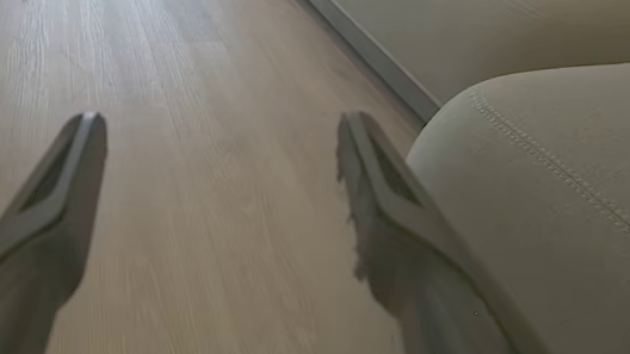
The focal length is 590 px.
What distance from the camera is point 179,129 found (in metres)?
1.043

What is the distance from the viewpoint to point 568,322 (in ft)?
1.708

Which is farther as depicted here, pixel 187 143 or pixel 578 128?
pixel 187 143

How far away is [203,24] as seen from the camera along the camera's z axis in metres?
1.397

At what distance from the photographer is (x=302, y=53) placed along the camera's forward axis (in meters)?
1.345

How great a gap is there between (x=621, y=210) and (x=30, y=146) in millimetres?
834

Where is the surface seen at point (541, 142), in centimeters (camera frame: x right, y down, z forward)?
(20.4, -3.4, 56.9)

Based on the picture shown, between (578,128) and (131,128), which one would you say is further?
(131,128)

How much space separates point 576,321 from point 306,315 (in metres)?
0.351

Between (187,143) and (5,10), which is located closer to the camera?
(187,143)

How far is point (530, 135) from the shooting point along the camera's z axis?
0.580 m

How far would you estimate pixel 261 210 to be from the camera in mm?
914

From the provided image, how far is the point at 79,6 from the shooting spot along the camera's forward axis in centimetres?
136.9

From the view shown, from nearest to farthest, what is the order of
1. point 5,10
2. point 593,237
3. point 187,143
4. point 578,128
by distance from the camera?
point 593,237 < point 578,128 < point 187,143 < point 5,10

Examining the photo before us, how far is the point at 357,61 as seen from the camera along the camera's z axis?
1.360 m

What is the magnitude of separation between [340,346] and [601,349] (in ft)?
1.077

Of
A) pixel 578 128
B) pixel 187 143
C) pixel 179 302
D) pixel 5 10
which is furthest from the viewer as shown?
pixel 5 10

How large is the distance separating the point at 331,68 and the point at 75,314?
788mm

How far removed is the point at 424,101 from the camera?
112.7 cm

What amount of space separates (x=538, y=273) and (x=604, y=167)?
0.346 ft

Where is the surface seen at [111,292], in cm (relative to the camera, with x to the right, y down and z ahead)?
(-25.6, 14.5, 75.1)

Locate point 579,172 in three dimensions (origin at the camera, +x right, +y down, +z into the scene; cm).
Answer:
(22.2, -0.7, 53.6)

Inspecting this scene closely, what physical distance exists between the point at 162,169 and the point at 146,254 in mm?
183
